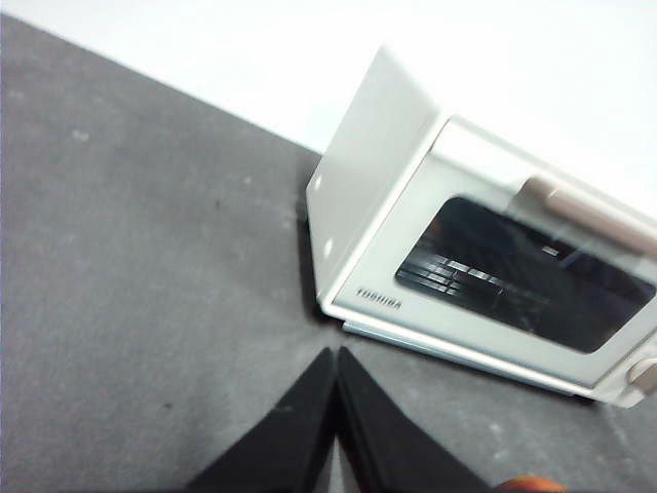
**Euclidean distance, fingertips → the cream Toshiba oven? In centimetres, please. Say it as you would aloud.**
twenty-five centimetres

